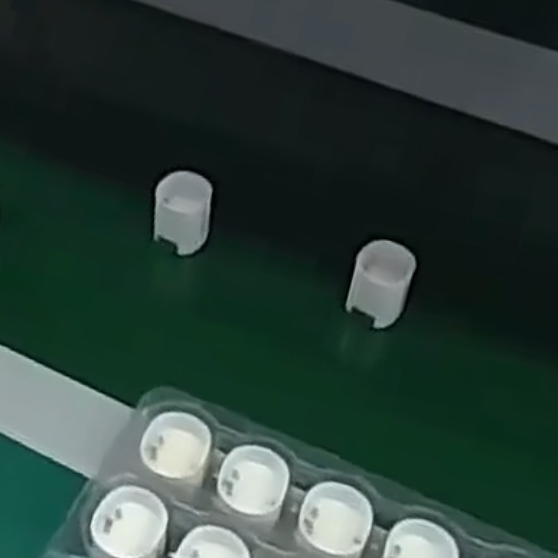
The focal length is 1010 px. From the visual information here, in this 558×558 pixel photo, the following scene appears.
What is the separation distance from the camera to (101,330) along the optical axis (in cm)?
55.3

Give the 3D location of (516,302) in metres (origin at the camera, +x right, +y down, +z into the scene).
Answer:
(0.147, 0.013, 0.645)

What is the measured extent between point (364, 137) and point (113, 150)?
0.446 feet

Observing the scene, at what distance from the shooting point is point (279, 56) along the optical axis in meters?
0.536

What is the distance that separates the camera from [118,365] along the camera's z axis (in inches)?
21.81

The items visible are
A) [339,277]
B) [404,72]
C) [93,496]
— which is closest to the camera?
[93,496]

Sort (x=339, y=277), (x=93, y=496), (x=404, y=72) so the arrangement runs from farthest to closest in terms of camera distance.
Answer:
(x=404, y=72)
(x=339, y=277)
(x=93, y=496)

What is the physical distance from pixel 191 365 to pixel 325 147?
13.9 centimetres

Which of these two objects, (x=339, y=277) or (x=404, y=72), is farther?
(x=404, y=72)

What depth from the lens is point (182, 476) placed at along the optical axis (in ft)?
1.405

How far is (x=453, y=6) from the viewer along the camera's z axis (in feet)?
3.300

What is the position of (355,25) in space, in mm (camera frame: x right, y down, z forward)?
(54, -180, 712)

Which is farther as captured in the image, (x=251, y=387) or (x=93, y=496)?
(x=251, y=387)

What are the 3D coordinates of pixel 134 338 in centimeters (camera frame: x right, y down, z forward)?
(-8.0, 3.2, 55.4)

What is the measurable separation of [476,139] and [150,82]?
0.185 meters

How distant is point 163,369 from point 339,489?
161 millimetres

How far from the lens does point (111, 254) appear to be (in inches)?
21.67

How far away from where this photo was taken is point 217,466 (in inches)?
17.02

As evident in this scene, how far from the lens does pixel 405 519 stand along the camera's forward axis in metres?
0.421

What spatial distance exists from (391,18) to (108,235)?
11.28 inches

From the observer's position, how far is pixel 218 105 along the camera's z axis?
540 millimetres

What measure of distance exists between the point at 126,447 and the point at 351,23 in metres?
0.398
